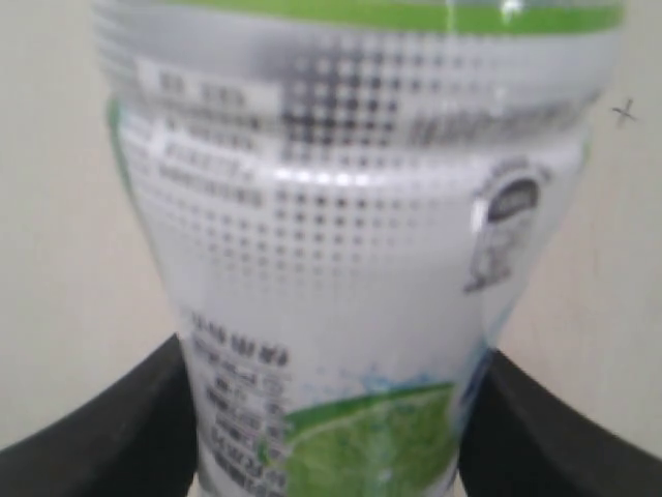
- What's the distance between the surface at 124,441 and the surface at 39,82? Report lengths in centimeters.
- 23.9 centimeters
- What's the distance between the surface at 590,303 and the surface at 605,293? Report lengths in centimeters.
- 0.7 centimeters
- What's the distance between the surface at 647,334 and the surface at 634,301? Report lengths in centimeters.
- 1.6 centimeters
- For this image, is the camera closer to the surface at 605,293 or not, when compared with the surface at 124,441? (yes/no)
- no
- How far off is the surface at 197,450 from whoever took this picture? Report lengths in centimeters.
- 10.5 centimeters
